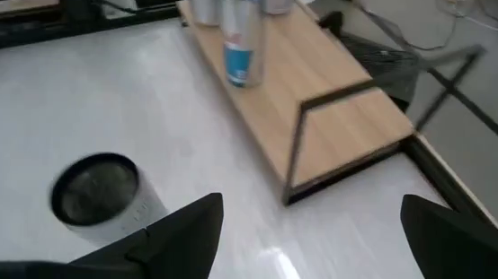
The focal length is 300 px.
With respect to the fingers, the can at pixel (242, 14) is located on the left.
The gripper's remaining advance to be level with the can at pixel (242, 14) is 25 cm.
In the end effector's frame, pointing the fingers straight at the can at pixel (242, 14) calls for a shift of 6 cm to the left and 9 cm up.
